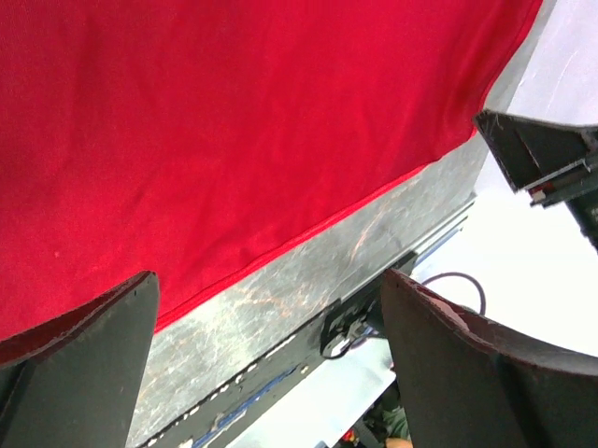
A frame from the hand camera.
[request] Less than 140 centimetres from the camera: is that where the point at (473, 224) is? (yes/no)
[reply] Yes.
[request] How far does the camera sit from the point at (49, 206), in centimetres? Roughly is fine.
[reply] 16 centimetres.
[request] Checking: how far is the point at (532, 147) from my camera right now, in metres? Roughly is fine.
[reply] 0.35 metres.
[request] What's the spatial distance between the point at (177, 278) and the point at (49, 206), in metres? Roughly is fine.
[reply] 0.09 metres.
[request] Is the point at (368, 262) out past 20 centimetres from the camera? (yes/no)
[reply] Yes.
